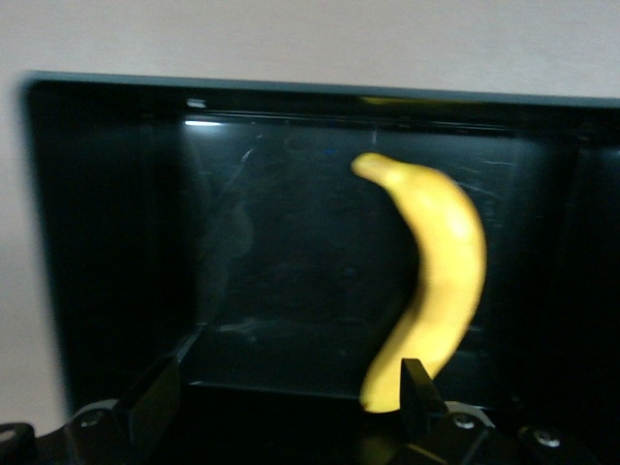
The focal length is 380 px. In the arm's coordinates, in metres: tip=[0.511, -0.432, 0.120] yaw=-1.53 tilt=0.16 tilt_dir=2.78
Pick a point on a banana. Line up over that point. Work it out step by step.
Banana: pixel (442, 218)
Where the gripper would land: (309, 281)
Offset right in the image ~ 0.084 m
Offset up in the image ~ 0.055 m
Image right, in the arm's axes = (cos(yaw), sin(yaw)) = (cos(-1.53), sin(-1.53)) = (0.041, -0.999)
Image up, in the arm's axes = (-sin(yaw), cos(yaw)) = (0.999, 0.041)
Move = offset right * image right + offset up * image up = 0.084 * (0.041, -0.999) + 0.055 * (0.999, 0.041) = (0.058, -0.082) m
Goal = tip + move = (0.511, -0.432) + (0.058, -0.082) = (0.569, -0.514) m
Length of the move = sqrt(0.058**2 + (-0.082)**2) = 0.100 m
Lined up before the move (within 0.02 m)? 0.100 >= 0.02, so no
